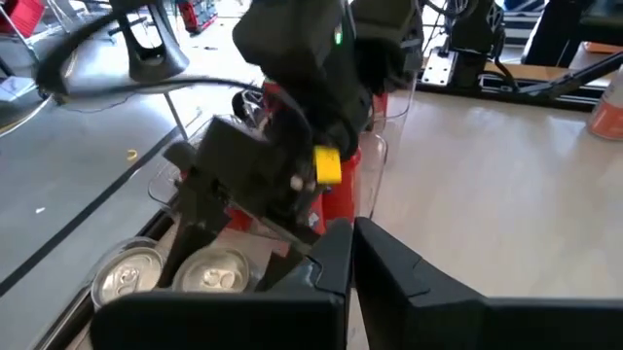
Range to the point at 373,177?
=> Around 49 centimeters.
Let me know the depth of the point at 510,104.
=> Maybe 60 centimeters.
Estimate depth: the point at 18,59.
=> 318 centimeters.
